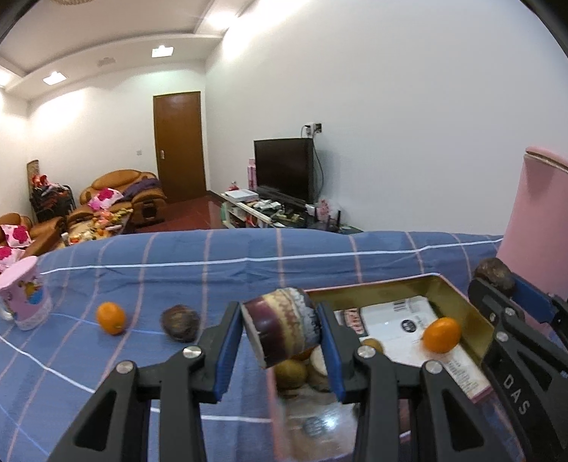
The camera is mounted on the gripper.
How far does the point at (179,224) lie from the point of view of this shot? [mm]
2918 millimeters

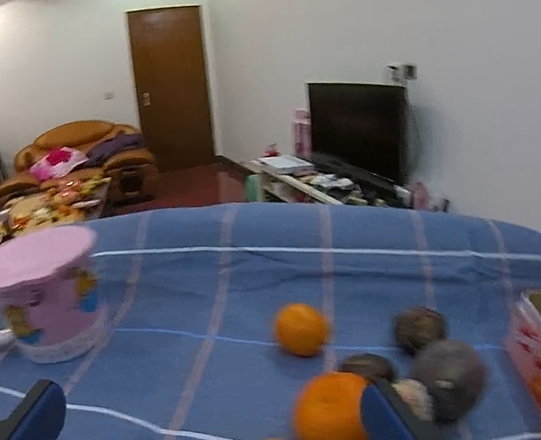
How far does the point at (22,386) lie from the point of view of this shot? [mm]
194 millimeters

